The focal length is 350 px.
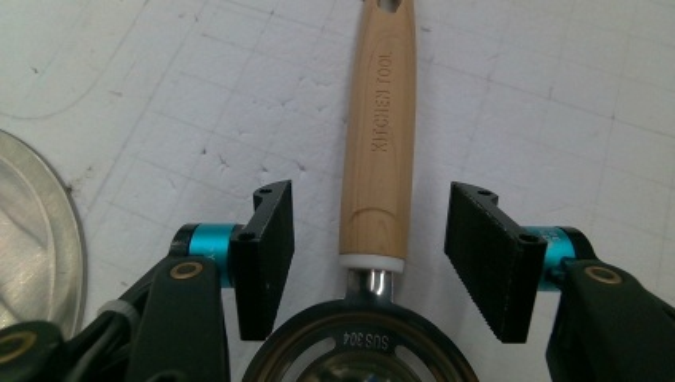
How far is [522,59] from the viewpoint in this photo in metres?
0.14

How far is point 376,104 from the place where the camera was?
0.384 feet

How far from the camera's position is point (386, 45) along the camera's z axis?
0.12m

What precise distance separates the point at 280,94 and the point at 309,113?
15 mm

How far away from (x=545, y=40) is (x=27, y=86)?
0.21 meters

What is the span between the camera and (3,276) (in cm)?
11.8

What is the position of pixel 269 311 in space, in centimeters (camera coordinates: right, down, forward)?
(-1.5, 2.7, 7.6)

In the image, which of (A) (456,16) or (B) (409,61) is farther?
(A) (456,16)

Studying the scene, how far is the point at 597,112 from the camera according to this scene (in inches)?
5.24

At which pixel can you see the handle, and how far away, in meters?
(379, 150), 0.112 meters

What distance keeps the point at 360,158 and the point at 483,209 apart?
45 mm

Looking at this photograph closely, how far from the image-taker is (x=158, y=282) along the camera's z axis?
62mm

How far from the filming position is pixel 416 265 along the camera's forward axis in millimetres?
120

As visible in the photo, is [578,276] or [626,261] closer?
[578,276]

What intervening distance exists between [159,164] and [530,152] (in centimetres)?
14.1

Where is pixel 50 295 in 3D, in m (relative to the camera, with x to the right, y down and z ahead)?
(-0.099, 0.036, 0.118)

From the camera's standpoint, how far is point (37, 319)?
4.58 inches
